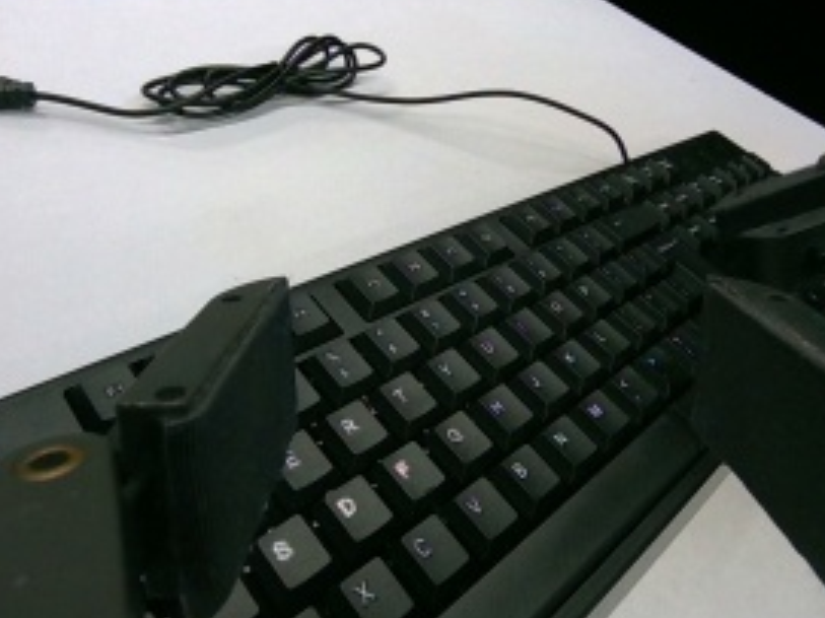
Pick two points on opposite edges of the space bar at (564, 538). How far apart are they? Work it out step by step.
Physical span ≈ 1.6 cm
Opposite edges: (548, 521), (591, 568)
Span in pixels = √((591 - 548)² + (568 - 521)²) = 64 px
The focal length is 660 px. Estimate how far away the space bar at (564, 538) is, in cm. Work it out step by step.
Depth = focal length · physical span / span in pixels = 660 · 1.6 / 64 = 16.5 cm
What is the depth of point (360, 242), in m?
0.272
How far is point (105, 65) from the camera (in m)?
0.317
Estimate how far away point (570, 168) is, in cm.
36.4
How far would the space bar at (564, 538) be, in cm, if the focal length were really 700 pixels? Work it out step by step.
Depth = focal length · physical span / span in pixels = 700 · 1.6 / 64 = 17.5 cm
